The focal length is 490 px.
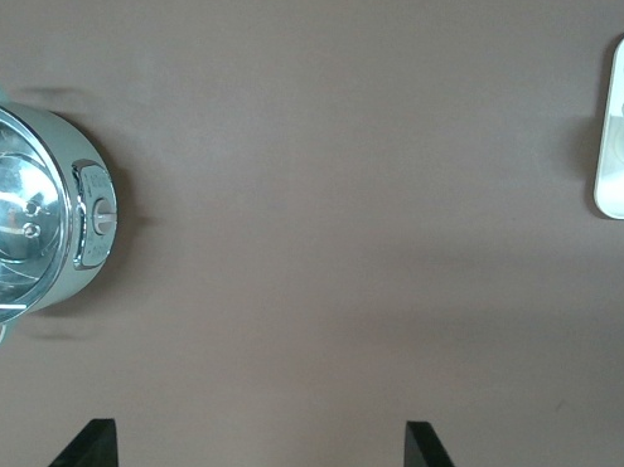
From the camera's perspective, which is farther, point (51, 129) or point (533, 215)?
point (533, 215)

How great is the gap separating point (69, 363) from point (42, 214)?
0.719 ft

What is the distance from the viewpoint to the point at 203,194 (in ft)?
2.015

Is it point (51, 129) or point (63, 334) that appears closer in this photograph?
point (51, 129)

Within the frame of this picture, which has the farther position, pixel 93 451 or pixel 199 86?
pixel 199 86

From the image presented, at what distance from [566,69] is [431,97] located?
0.529 ft

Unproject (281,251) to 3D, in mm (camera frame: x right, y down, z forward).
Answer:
(-39, 23, 621)

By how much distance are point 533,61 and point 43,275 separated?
60.8cm

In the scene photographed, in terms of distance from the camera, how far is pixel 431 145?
610 millimetres

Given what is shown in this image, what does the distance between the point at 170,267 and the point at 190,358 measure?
0.124 m

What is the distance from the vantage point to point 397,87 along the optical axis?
60.4 centimetres

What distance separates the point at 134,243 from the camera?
62.0cm

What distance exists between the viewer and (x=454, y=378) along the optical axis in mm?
635

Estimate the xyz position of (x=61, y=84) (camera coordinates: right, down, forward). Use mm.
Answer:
(-311, -184, 602)

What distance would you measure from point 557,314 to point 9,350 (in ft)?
2.381

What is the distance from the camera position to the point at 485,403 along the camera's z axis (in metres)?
0.638

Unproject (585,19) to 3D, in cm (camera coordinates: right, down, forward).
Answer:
(31.9, -25.0, 59.7)

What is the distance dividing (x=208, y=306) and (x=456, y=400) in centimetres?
34.9

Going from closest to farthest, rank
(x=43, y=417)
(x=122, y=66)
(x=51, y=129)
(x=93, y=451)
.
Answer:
(x=93, y=451) → (x=51, y=129) → (x=122, y=66) → (x=43, y=417)

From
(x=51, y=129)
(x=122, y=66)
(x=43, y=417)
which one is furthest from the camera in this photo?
(x=43, y=417)

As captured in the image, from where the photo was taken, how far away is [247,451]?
645 millimetres

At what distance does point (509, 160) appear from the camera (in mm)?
612

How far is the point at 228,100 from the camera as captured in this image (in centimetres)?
60.4
